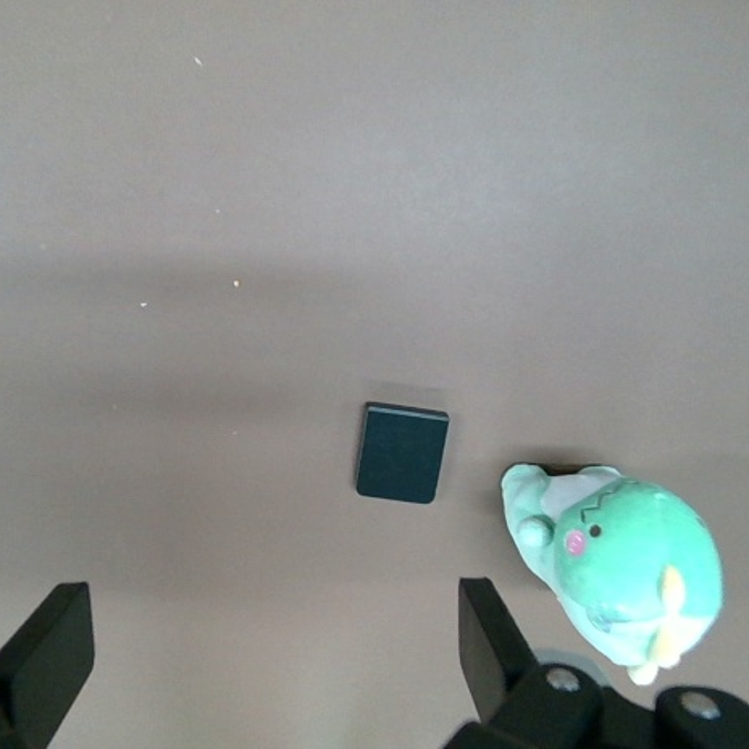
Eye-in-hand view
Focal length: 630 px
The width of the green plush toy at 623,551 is 4.0 inches.
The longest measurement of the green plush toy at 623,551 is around 7.2 inches.
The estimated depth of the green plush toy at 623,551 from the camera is 15.4 inches.
